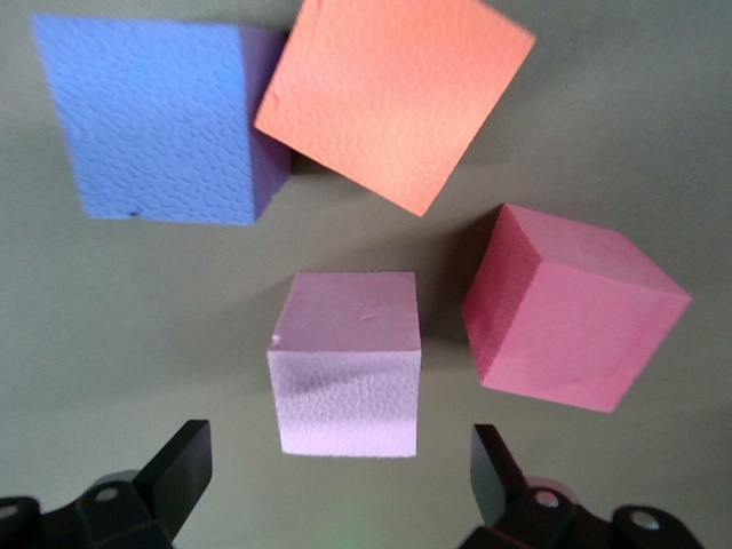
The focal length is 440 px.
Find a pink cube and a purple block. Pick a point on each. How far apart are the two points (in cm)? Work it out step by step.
Pink cube: at (567, 308), depth: about 16.2 cm
Purple block: at (344, 355), depth: about 17.2 cm
Difference in the image plane: about 8.5 cm
Depth difference = 17.2 - 16.2 = 1.0 cm
Total distance = sqrt(difference in the image plane^2 + depth difference^2) = sqrt(8.5^2 + 1.0^2) = 8.6 cm
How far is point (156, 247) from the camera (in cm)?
22.1
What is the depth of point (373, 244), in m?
0.217
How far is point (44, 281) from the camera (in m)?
0.233
